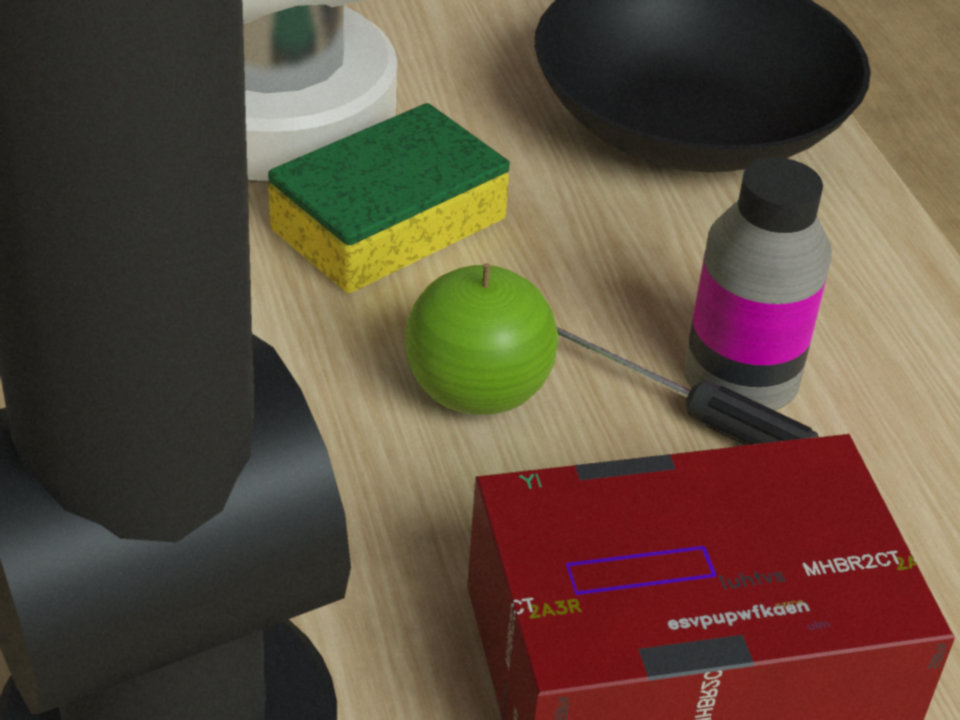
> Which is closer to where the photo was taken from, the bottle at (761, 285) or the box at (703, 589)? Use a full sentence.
Comparing how far the bottle at (761, 285) and the box at (703, 589) are from the camera, the nearer is the box.
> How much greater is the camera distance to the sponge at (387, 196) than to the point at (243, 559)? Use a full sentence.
From the viewpoint, the sponge at (387, 196) is farther than the point at (243, 559) by approximately 28.8 centimeters.
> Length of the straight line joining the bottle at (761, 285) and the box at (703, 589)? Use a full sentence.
Taking depth into account, the bottle at (761, 285) and the box at (703, 589) are 14.7 centimeters apart.
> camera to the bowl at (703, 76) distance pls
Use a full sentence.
The camera depth at the bowl at (703, 76) is 86.4 centimeters.
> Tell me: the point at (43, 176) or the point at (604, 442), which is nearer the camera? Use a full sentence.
In this photo, of the point at (43, 176) and the point at (604, 442), the one closer to the camera is the point at (43, 176).
